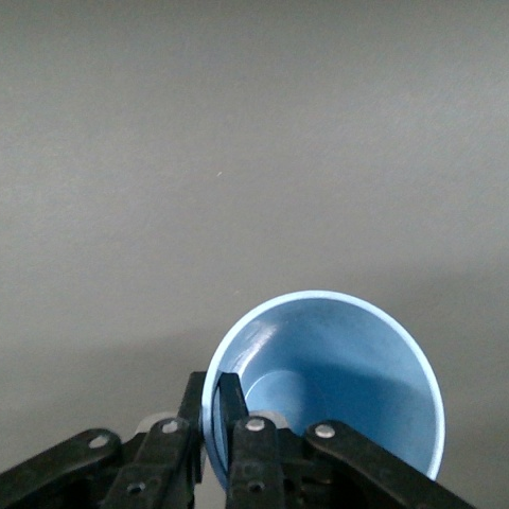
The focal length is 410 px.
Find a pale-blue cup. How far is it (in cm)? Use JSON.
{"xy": [317, 355], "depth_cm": 19.4}
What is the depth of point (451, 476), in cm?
31.5
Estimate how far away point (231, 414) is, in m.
0.129
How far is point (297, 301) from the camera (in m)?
0.160
